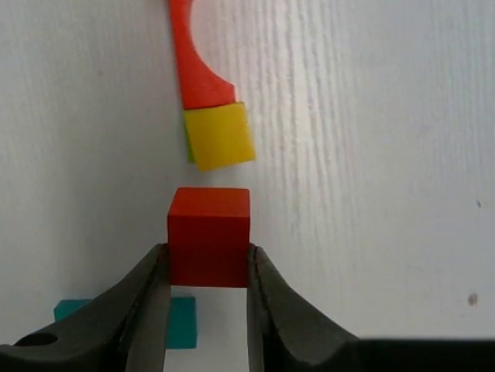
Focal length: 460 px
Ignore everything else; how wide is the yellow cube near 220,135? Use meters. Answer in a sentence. The real-world width of the yellow cube near 220,135 is close to 0.025 meters.
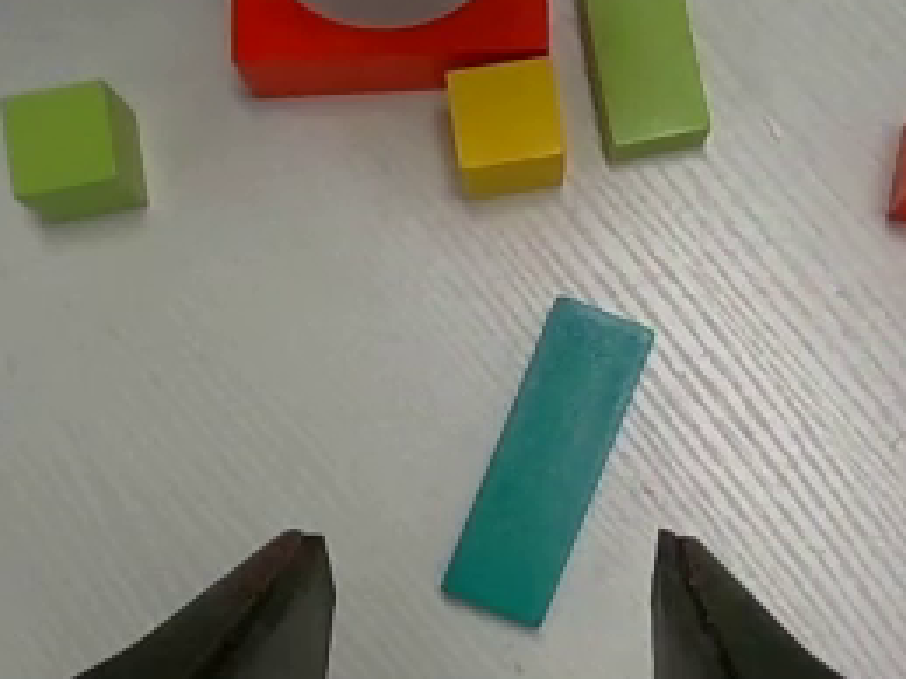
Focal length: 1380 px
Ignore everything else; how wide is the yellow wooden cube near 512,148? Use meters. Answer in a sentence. The real-world width of the yellow wooden cube near 512,148 is close to 0.025 meters.
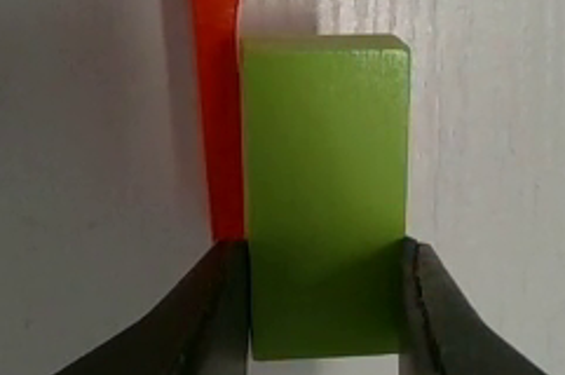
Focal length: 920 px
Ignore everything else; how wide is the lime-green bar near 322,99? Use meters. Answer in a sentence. The real-world width of the lime-green bar near 322,99 is close to 0.024 meters.
